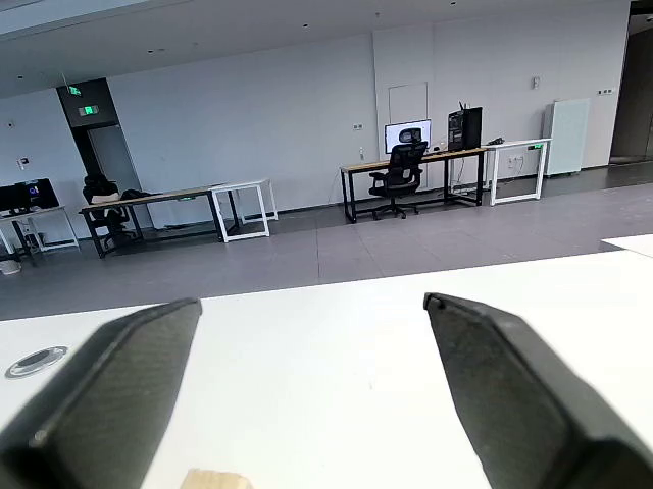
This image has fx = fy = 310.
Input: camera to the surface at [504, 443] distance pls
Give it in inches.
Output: 2.5in
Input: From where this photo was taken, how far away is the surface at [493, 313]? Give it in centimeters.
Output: 7.1cm
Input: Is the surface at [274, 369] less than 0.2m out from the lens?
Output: no
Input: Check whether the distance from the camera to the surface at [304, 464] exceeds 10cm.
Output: yes
